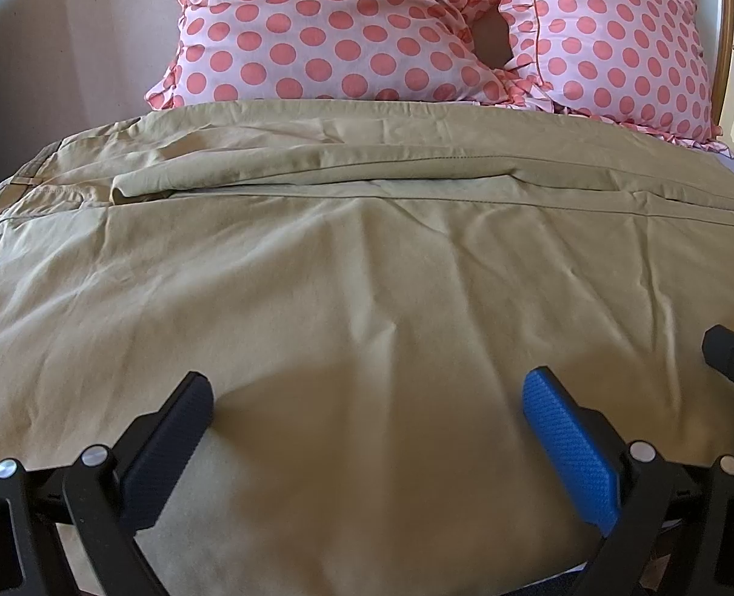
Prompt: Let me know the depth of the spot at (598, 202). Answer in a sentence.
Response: The spot at (598, 202) appears at a camera distance of 209 mm.

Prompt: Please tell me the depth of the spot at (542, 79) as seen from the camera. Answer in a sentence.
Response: Measured from the camera, the spot at (542, 79) is 409 mm away.

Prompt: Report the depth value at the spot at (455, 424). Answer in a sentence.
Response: In this image, the depth of the spot at (455, 424) is roughly 108 mm.

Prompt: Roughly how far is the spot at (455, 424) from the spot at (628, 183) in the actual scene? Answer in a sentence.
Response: The actual distance between the spot at (455, 424) and the spot at (628, 183) is close to 245 mm.

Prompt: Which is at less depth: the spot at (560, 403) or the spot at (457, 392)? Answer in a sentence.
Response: Comparing the spot at (560, 403) with the spot at (457, 392), the nearer to the camera is the spot at (560, 403).

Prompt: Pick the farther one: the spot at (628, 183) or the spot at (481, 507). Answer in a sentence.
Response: Depth comparison of the spot at (628, 183) and the spot at (481, 507): the farther is the spot at (628, 183).

